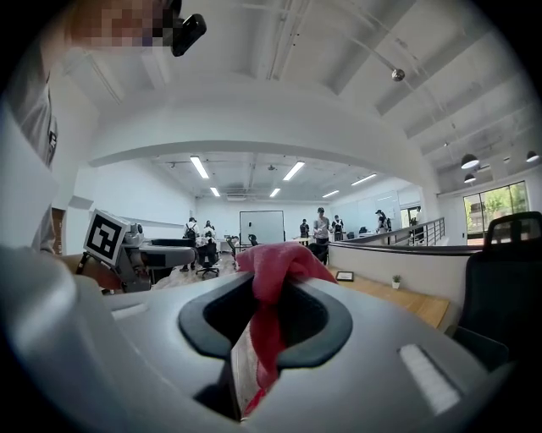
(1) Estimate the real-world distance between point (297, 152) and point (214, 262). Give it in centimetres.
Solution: about 319 centimetres
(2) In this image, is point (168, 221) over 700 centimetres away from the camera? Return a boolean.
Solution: false
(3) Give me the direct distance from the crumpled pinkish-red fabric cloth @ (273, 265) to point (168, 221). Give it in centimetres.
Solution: about 463 centimetres
